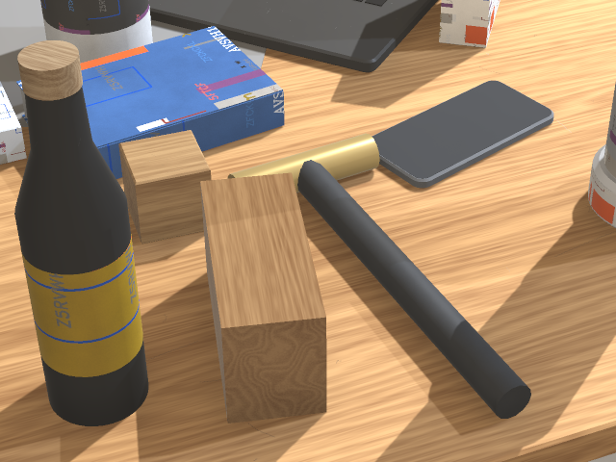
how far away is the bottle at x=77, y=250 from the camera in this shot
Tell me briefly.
It's roughly 0.682m from the lens.

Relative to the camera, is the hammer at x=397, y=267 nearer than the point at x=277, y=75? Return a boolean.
true

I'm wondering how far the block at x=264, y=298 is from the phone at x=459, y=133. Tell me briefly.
They're about 0.309m apart.

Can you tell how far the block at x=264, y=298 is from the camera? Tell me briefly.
Around 0.736m.

